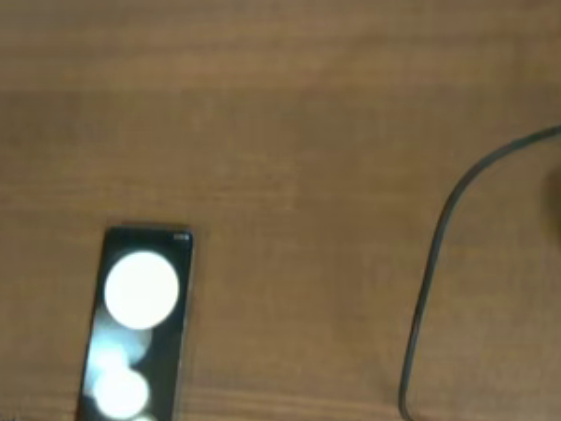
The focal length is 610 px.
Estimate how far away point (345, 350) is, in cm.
43.4
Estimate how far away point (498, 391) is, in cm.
41.7
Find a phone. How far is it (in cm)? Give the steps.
Position in the image: (141, 298)
Endpoints: (90, 334), (180, 347)
Size in pixels = sqrt((180 - 90)^2 + (347 - 334)^2) = 91 px
Actual size: about 6.9 cm
Depth = focal length * actual size / size in pixels = 610 * 6.9 / 91 = 46.3 cm
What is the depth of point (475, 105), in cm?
48.0
